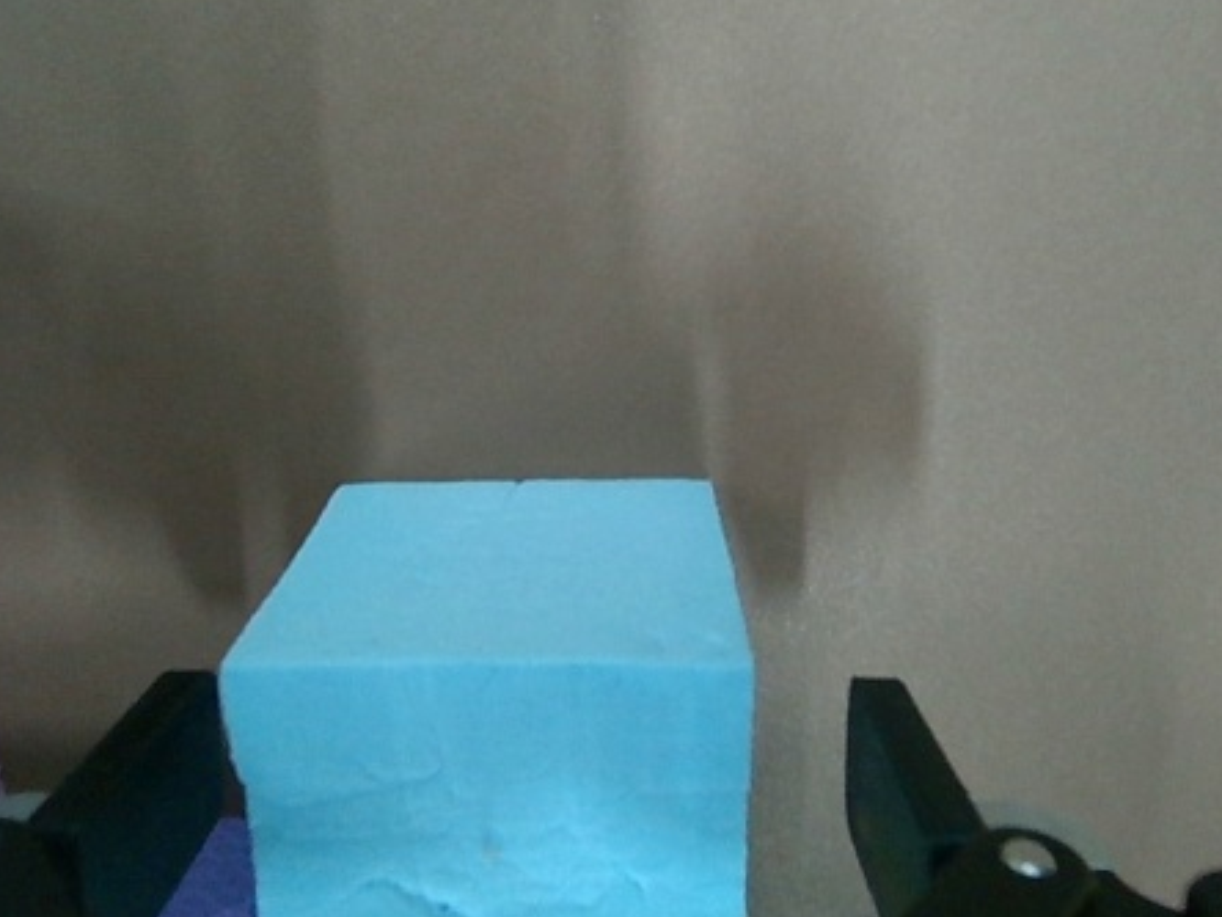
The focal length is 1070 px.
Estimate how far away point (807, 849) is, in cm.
18.9
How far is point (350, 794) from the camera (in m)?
0.119
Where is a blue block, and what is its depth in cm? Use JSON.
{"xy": [485, 692], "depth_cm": 11.6}
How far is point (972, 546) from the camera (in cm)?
17.6
